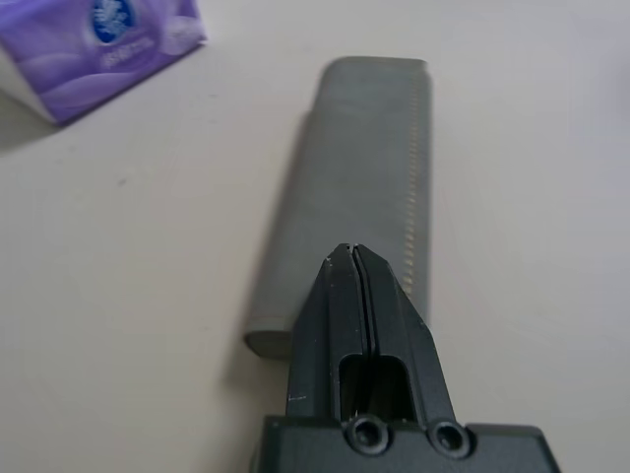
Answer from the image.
What's the distance from my viewpoint to the spot at pixel x=49, y=159 (cm)? Reply in plain English.
The camera is 21.6 centimetres from the spot at pixel x=49, y=159.
I want to know how far the spot at pixel x=158, y=82 is from the camera. I need it in cm. Reply in plain English.
25.6 centimetres.
The spot at pixel x=89, y=322 further away than the spot at pixel x=295, y=55? Yes or no?
No
What distance separates the spot at pixel x=295, y=55 from the spot at pixel x=158, y=82 (cm)? Reply in plain English.
approx 9.4 centimetres
What's the depth of the spot at pixel x=65, y=210 in this frame (cm)? Reply in plain English.
It's roughly 19.3 centimetres from the lens.
camera to the spot at pixel x=470, y=338 distance pls
I need it in cm. Reply in plain English.
Somewhere near 14.7 centimetres.
What's the camera's distance to the spot at pixel x=477, y=146 (cm)? Reply in plain English.
That's 20.8 centimetres.
Say how far the spot at pixel x=49, y=159 is from the spot at pixel x=89, y=322. I need it in cm. Reply in plain English.
About 11.4 centimetres apart.
